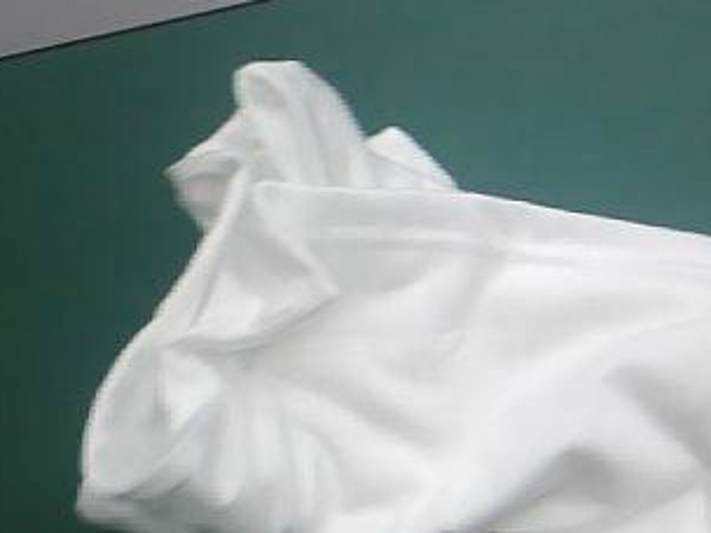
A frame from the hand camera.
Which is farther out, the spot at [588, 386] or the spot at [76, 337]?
The spot at [76, 337]
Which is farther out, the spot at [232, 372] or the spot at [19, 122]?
The spot at [19, 122]
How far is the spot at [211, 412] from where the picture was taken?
0.456 meters
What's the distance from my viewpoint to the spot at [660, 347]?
0.409 meters
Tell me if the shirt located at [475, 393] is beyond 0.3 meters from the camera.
Yes
